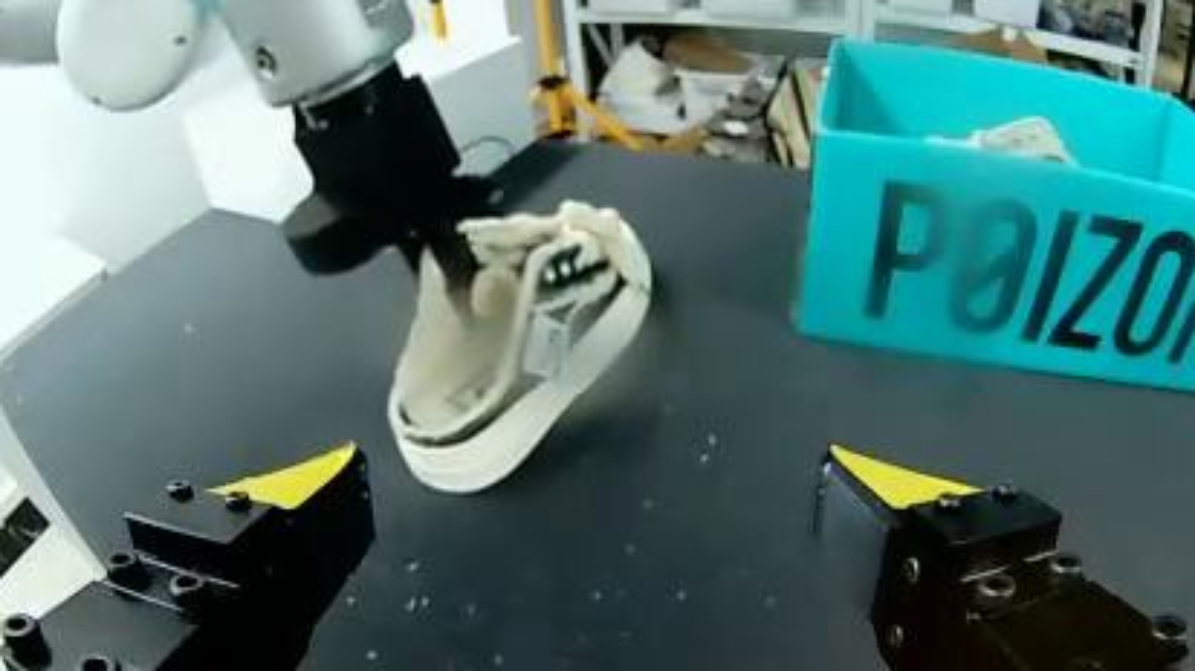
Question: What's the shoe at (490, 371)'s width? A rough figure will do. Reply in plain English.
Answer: From the image, the width of the shoe at (490, 371) is estimated at 5 inches.

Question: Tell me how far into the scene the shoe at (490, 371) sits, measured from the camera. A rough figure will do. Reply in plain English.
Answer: The depth of the shoe at (490, 371) is 14 inches.

